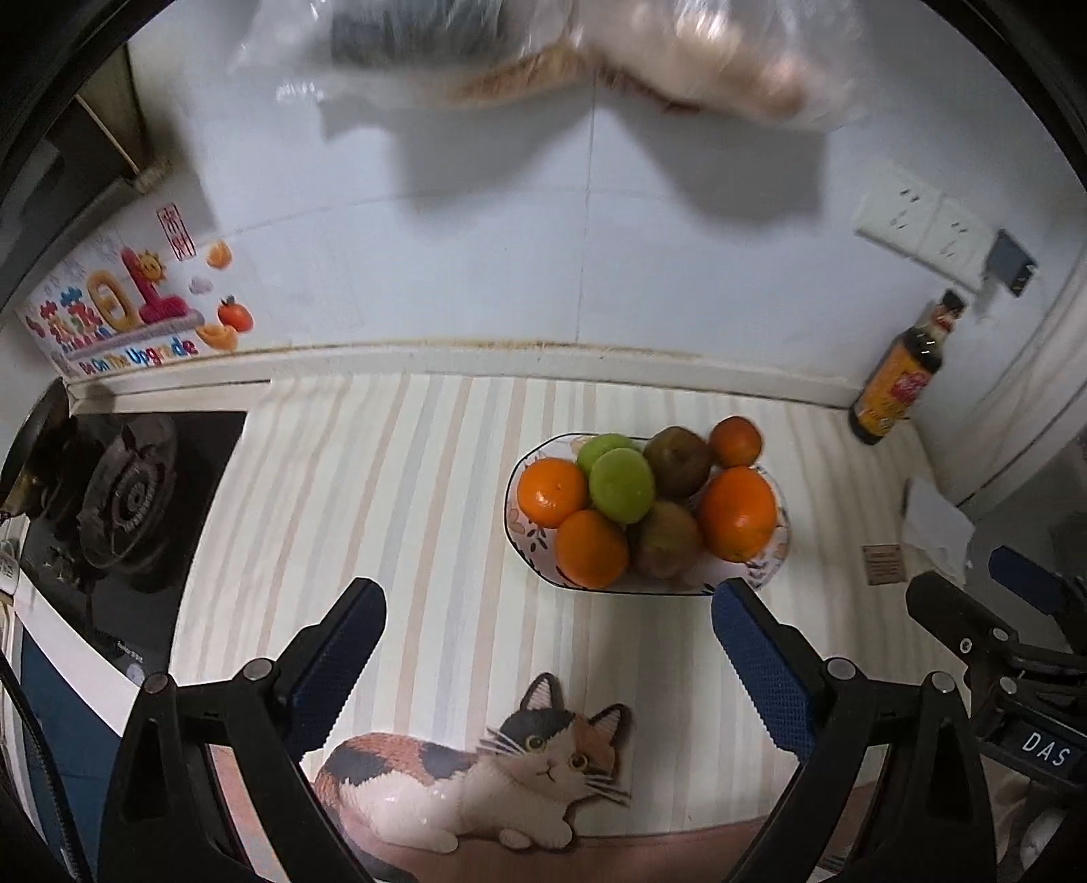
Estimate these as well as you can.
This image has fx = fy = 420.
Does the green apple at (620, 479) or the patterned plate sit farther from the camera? patterned plate
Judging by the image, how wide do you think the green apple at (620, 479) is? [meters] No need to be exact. 0.05
